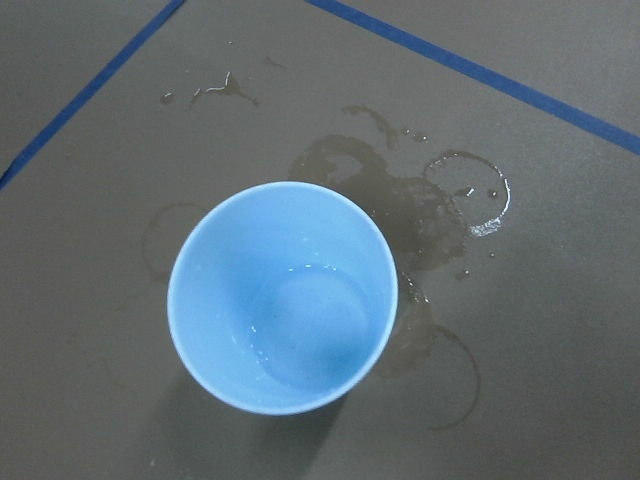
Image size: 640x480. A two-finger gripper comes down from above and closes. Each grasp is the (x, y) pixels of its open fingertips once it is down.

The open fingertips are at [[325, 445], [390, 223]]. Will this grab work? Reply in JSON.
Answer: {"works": true}

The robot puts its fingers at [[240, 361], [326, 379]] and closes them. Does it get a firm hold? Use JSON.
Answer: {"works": false, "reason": "too_narrow"}

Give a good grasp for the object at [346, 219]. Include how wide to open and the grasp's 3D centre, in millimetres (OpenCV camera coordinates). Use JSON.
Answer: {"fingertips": [[175, 354], [398, 388]], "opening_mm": 85, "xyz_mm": [-14, 49, 170]}

